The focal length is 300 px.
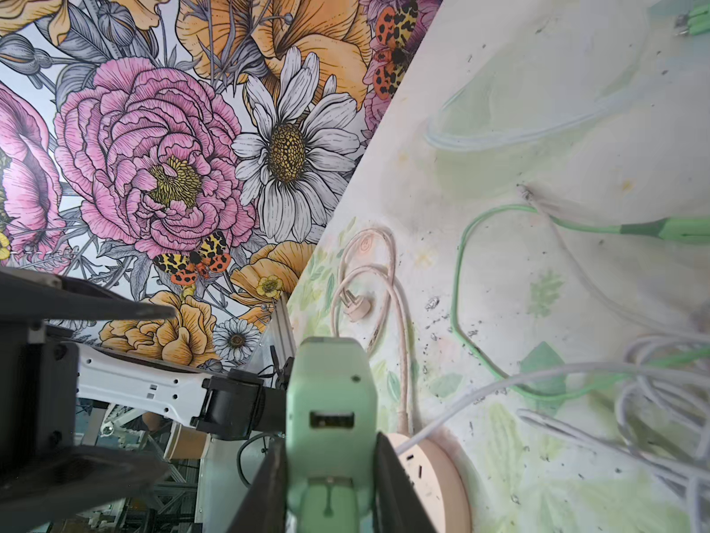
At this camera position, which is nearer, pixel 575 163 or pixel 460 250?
pixel 575 163

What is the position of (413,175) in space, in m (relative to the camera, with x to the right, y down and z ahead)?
(0.081, -0.119, 0.440)

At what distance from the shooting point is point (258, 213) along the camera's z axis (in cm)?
64.0

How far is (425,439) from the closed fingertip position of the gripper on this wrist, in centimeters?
20.3

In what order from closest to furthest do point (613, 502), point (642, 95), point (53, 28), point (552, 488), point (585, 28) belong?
point (613, 502) → point (552, 488) → point (642, 95) → point (585, 28) → point (53, 28)

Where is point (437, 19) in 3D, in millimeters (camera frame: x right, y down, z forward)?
(137, -394, 547)

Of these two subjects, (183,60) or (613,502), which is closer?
(613,502)

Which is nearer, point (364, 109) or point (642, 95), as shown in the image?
point (642, 95)

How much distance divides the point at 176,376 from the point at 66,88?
474 mm

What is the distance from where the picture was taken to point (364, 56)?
598mm

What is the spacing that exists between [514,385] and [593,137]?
7.52 inches

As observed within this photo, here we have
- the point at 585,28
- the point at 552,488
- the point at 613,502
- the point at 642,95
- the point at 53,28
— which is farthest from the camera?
the point at 53,28

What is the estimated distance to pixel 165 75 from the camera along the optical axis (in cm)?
50.0

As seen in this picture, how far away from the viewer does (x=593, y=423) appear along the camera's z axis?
0.188 metres

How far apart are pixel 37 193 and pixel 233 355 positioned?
0.502 meters

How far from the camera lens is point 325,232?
24.86 inches

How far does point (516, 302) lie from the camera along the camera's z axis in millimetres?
253

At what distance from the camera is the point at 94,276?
57.5cm

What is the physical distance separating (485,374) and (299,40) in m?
0.589

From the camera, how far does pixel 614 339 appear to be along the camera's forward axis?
0.645 ft

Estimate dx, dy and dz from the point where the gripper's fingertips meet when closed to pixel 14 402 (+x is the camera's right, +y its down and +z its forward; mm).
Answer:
(-146, 2, 28)

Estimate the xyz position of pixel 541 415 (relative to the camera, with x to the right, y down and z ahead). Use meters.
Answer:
(0.126, 0.096, 0.211)

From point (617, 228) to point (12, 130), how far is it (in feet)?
2.607

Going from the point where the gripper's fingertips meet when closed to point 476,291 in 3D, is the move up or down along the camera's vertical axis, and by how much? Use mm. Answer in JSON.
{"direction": "up", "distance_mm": 32}

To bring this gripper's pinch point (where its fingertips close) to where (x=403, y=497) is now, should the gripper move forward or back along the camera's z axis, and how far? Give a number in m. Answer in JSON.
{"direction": "back", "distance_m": 0.025}

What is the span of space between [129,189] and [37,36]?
0.225 metres

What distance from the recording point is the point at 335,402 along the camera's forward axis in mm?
81
